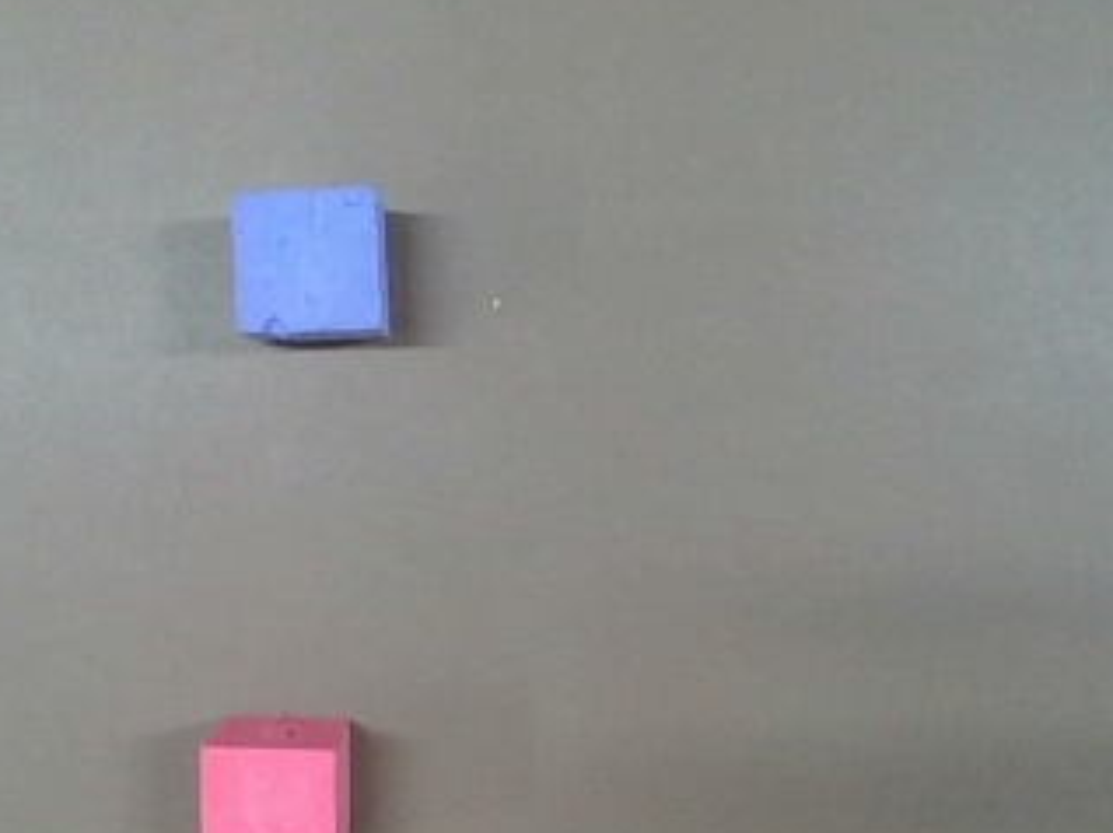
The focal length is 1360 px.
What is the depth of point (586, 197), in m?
0.614
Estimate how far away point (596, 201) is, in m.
0.614
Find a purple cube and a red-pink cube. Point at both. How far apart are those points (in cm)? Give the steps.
Purple cube: at (302, 246), depth ~ 56.5 cm
Red-pink cube: at (271, 771), depth ~ 59.3 cm
Offset across the image ~ 22.3 cm
Depth offset = 59.3 - 56.5 = 2.8 cm
Total distance = sqrt(offset across the image**2 + depth offset**2) = sqrt(22.3**2 + 2.8**2) = 22.5 cm
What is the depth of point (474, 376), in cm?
62.6
